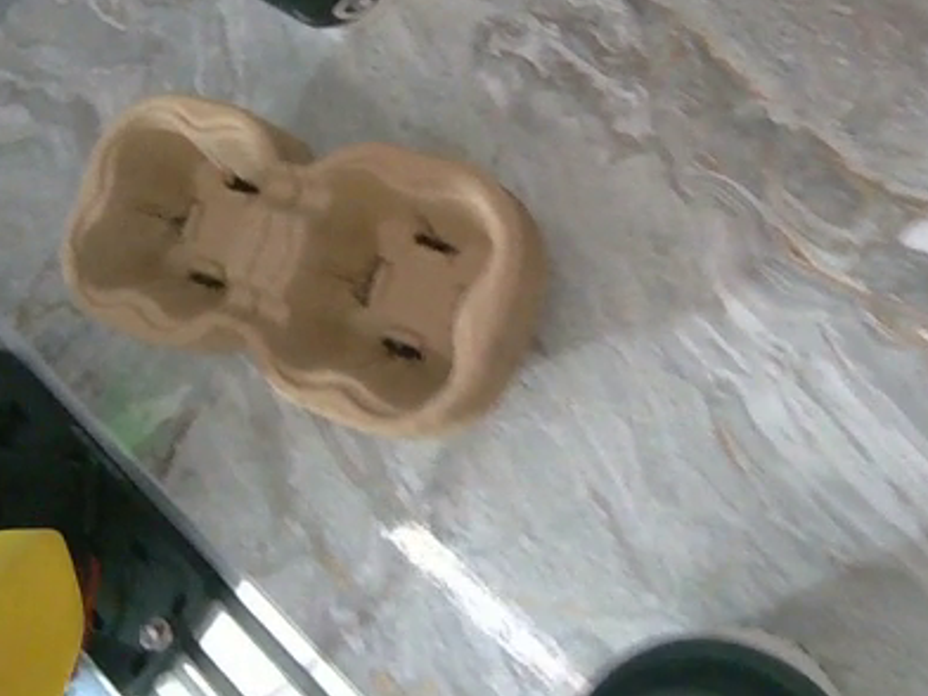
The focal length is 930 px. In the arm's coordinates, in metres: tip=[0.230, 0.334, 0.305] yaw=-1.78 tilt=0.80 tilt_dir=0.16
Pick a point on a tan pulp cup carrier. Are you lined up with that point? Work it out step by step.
Tan pulp cup carrier: pixel (372, 271)
Spot straight below the gripper: (797, 508)
Error right in the image ~ -0.164 m
Error up in the image ~ 0.101 m
Image right, in the arm's axes = (cos(yaw), sin(yaw)) = (cos(-1.78), sin(-1.78)) = (-0.208, -0.978)
Image up, in the arm's axes = (-sin(yaw), cos(yaw)) = (0.978, -0.208)
Move = error right * image right + error up * image up = -0.164 * (-0.208, -0.978) + 0.101 * (0.978, -0.208) = (0.133, 0.139) m
New position = tip + move = (0.230, 0.334) + (0.133, 0.139) = (0.363, 0.473) m
Distance to move = sqrt(0.133**2 + 0.139**2) = 0.192 m
Lined up (within 0.02 m)? 0.192 >= 0.02, so no
